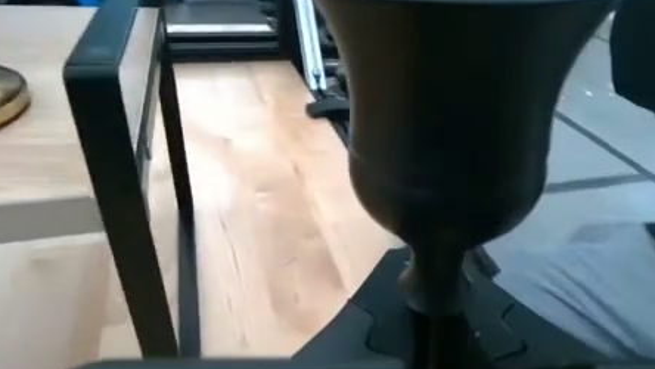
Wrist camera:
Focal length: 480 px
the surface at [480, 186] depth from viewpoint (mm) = 69
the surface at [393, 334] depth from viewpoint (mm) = 64
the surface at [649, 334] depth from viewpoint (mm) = 543
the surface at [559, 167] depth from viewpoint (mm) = 2166
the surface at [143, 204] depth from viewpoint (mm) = 129
